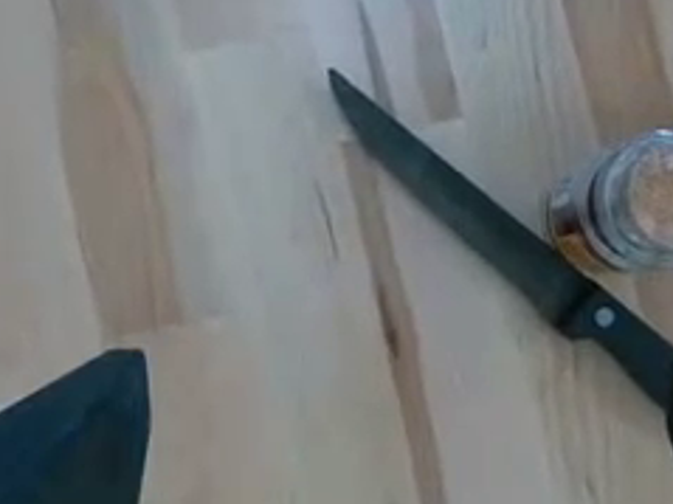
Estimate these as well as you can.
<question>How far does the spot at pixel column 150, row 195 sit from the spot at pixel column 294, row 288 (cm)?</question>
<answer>Close to 5.6 centimetres.</answer>
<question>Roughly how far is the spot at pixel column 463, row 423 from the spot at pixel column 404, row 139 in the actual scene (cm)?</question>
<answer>Around 9.5 centimetres.</answer>
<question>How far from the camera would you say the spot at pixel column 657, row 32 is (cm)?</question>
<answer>Roughly 31.5 centimetres.</answer>
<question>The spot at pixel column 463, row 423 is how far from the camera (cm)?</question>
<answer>Estimated at 30.1 centimetres.</answer>
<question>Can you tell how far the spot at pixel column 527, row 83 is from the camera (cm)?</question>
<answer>About 31.0 centimetres from the camera.</answer>
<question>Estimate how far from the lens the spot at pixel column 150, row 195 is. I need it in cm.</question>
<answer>The depth is 29.7 centimetres.</answer>
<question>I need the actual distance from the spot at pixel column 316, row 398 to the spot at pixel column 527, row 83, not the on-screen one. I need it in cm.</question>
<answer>Around 12.8 centimetres, point to point.</answer>
